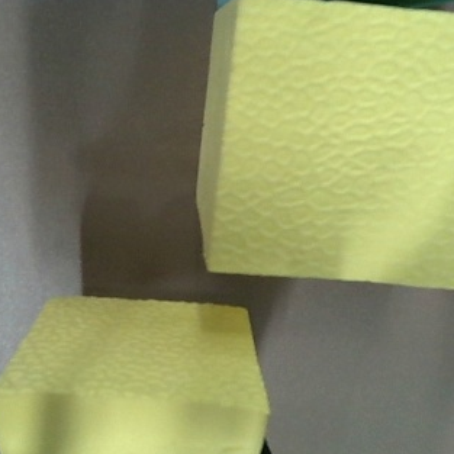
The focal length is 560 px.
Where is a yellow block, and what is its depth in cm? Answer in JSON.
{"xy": [356, 116], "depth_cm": 11.7}
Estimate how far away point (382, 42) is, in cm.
11.3
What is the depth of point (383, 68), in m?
0.115
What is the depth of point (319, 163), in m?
0.120
